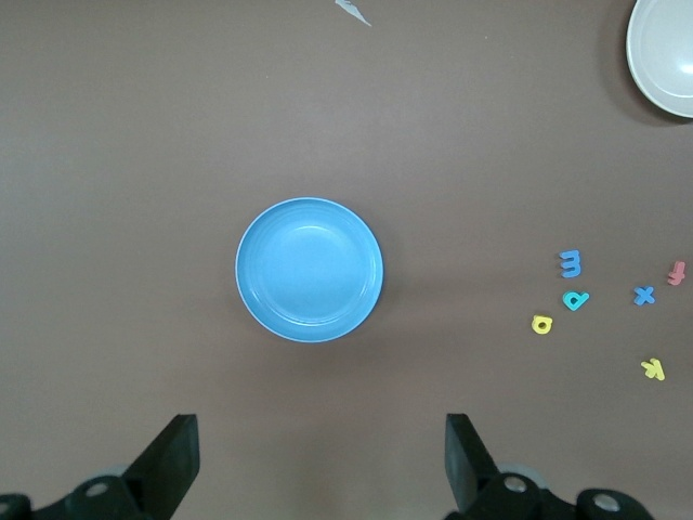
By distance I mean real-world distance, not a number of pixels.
Distance of pixel x=432, y=31 relative to pixel x=350, y=75? Round it.
=> about 0.12 m
Estimate depth: pixel x=108, y=242. Round it.
=> about 0.58 m
Camera distance of pixel x=350, y=75? Round it.
=> about 0.54 m
From the camera, how far is pixel x=558, y=187? Round it.
=> about 0.56 m
Quick one: depth of pixel x=619, y=146? Round it.
=> about 0.55 m
Where along the depth axis is pixel x=343, y=289, counting from the camera? Round it.
=> about 0.58 m
